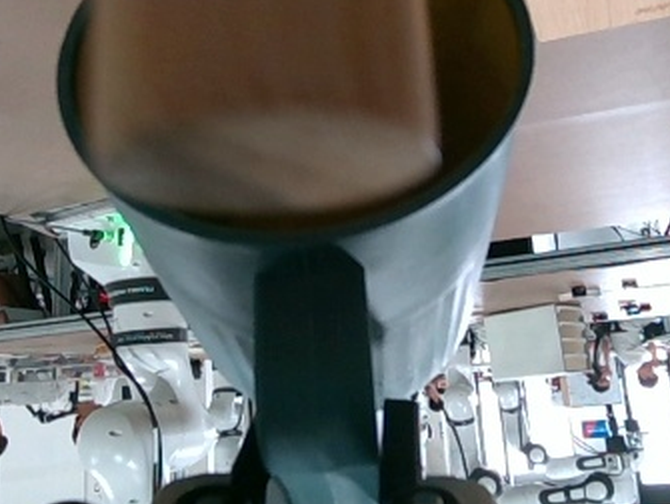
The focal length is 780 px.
handle (x, y) = (x=321, y=391)
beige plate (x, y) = Not found.
pixel (x=663, y=175) distance from viewpoint = 123.3 cm.
